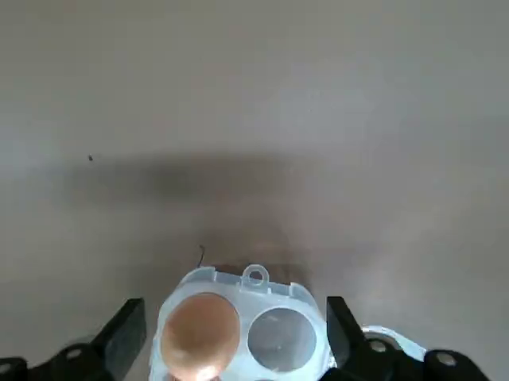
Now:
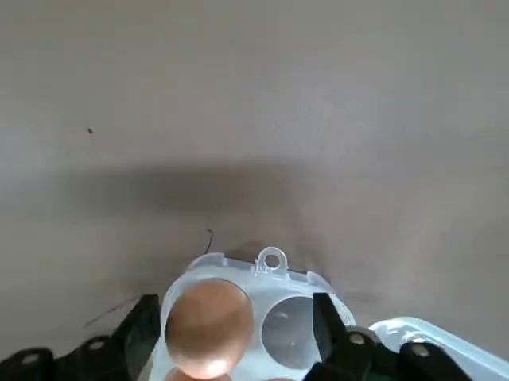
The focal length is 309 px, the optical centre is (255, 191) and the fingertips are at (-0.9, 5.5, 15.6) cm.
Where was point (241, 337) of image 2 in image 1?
[228, 345]
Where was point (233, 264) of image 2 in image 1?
[221, 280]
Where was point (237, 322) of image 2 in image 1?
[224, 332]
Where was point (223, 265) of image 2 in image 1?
[212, 280]
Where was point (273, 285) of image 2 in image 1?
[257, 298]
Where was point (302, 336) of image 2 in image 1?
[287, 341]
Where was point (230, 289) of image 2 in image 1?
[219, 302]
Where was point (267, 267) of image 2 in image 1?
[251, 283]
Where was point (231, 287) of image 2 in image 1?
[219, 300]
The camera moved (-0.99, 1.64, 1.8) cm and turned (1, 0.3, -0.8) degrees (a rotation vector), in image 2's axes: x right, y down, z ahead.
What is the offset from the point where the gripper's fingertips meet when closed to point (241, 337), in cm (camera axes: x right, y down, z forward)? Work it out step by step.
Match in image 1: (228, 345)
Lens distortion: small
Without the rotation = (228, 345) rotated by (-1, -0.3, 0.8) degrees = (224, 351)
Parallax in x = 224 - 241 = -17 px
Pixels from centre = 224 - 255 = -31 px
Depth = (focal length × move right - pixels from centre × move ahead) / parallax = (309 × (-0.99) - (-31) × 1.8) / (-17) = (-305.91 - (-55.8)) / (-17) = -250.11 / (-17) = 14.7 cm
Right of the camera = (x - centre x) × depth / focal length = (241 - 255) × 14.7 / 309 = -0.7 cm
Down from the camera = (y - centre y) × depth / focal length = (337 - 191) × 14.7 / 309 = 6.9 cm
Offset = (right, down, depth) - fingertips = (-0.7, 6.9, 14.7) - (-0.9, 5.5, 15.6) = (0.2, 1.4, -0.9) cm
Would closing now pinch that exact spot? maybe
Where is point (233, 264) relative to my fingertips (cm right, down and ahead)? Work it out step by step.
Match in image 1: (221, 280)
Lens distortion: small
Without the rotation = (221, 280) rotated by (-1, -0.3, 0.8) degrees = (218, 285)
Parallax in y = 285 - 264 = 21 px
Pixels from centre = 285 - 191 = 94 px
Depth = (focal length × move down - pixels from centre × move ahead) / parallax = (309 × 1.64 - 94 × 1.8) / 21 = (506.76 - 169.2) / 21 = 337.56 / 21 = 16.1 cm
Right of the camera = (x - centre x) × depth / focal length = (233 - 255) × 16.1 / 309 = -1.1 cm
Down from the camera = (y - centre y) × depth / focal length = (264 - 191) × 16.1 / 309 = 3.8 cm
Offset = (right, down, depth) - fingertips = (-1.1, 3.8, 16.1) - (-0.9, 5.5, 15.6) = (-0.2, -1.7, 0.5) cm
Would closing now pinch that exact spot? maybe
